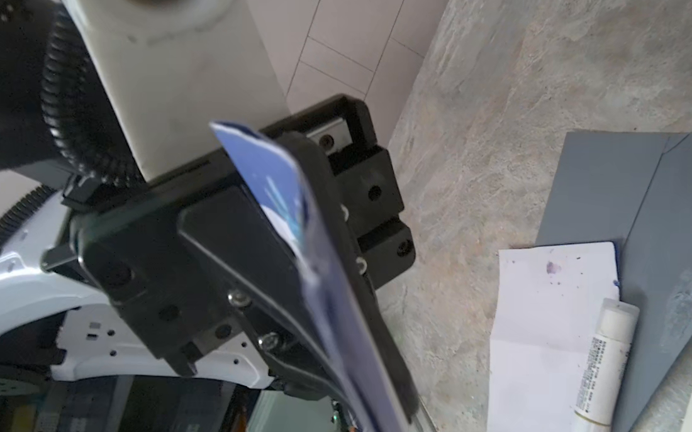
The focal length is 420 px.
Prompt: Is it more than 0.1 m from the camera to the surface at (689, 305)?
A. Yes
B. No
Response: A. Yes

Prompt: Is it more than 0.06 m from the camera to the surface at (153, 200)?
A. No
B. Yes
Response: B. Yes

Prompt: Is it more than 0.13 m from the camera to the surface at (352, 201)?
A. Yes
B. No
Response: A. Yes

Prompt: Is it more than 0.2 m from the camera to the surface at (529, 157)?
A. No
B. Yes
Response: B. Yes

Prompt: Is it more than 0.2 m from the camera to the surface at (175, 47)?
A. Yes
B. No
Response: B. No

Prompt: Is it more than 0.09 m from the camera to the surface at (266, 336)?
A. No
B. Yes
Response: B. Yes

